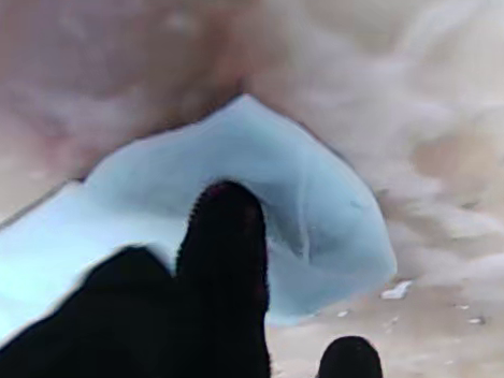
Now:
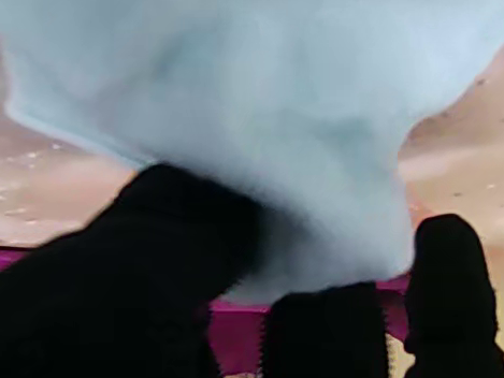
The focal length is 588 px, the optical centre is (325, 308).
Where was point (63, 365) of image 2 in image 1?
on the gripper
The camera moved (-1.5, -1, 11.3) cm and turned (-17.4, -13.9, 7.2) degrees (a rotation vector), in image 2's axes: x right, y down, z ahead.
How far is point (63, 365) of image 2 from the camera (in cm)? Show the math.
Same point in image 1: it moves with the camera, so can't triangulate
Estimated depth ≈ 6.2 cm
